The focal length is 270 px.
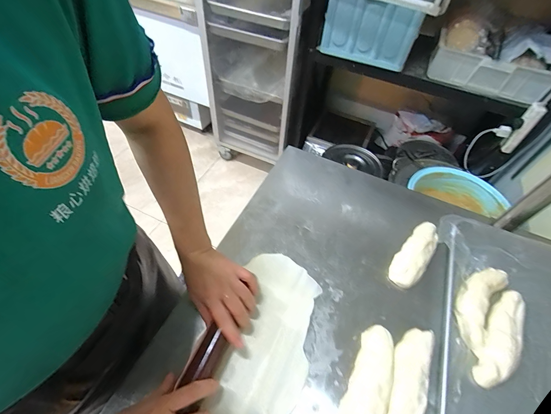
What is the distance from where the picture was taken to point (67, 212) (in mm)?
177

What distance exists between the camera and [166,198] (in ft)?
1.288

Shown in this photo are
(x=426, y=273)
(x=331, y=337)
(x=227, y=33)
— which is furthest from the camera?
(x=227, y=33)

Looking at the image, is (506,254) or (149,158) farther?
(506,254)

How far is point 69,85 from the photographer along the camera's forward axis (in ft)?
0.585

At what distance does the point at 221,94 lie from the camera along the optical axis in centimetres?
151.7

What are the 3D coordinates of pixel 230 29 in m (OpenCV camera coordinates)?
(-0.202, -0.801, 1.209)

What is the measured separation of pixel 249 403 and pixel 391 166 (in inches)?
49.72

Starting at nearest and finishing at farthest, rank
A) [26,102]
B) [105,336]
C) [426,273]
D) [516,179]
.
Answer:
[26,102], [105,336], [426,273], [516,179]

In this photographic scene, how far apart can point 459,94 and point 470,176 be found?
32.5 centimetres

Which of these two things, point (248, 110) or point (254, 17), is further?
point (248, 110)

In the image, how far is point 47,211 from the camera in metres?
0.166

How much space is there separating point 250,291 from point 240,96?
4.196ft

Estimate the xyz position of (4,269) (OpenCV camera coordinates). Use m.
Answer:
(-0.155, 0.036, 0.153)

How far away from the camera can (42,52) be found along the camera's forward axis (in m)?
0.158

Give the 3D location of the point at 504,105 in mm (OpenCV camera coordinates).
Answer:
(882, -389, 1032)

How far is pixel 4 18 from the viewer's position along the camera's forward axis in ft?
0.461

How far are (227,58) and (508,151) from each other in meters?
1.385

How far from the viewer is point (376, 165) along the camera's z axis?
136.0cm

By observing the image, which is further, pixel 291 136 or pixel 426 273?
pixel 291 136

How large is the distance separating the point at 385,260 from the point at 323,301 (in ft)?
0.526

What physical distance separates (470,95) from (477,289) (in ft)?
2.938

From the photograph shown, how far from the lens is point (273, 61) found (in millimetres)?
1294
